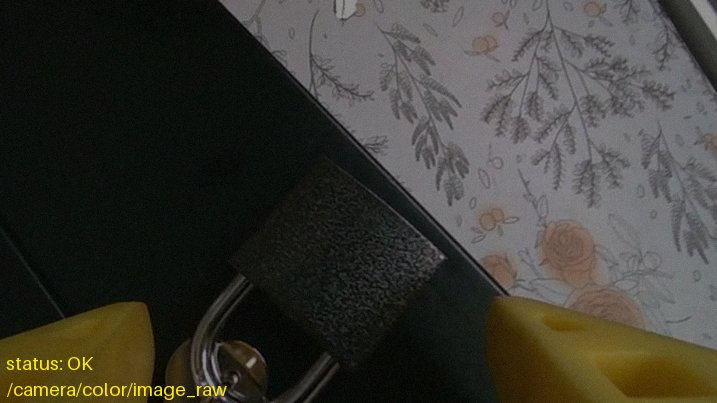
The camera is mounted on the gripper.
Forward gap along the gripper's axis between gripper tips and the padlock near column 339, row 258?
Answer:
Something like 0.013 metres.
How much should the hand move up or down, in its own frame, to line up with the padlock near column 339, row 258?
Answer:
It's 0.004 metres up.
